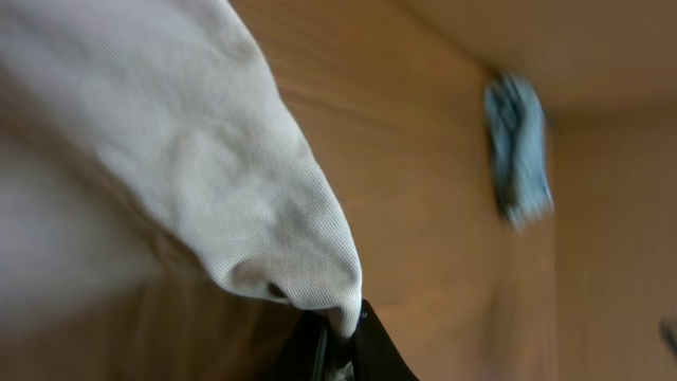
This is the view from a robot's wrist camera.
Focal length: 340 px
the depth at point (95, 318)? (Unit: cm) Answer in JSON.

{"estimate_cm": 18.9}

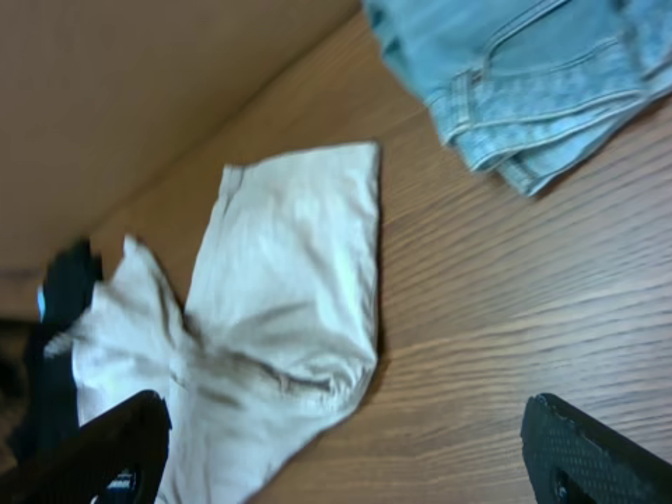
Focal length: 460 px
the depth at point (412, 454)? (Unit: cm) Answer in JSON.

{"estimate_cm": 39.8}

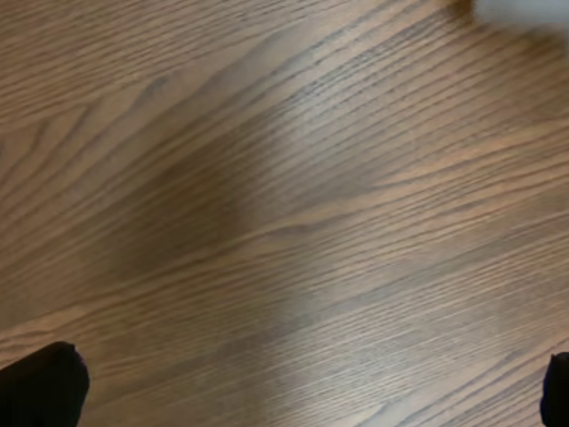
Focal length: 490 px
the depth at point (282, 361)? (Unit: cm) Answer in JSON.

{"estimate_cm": 36.7}

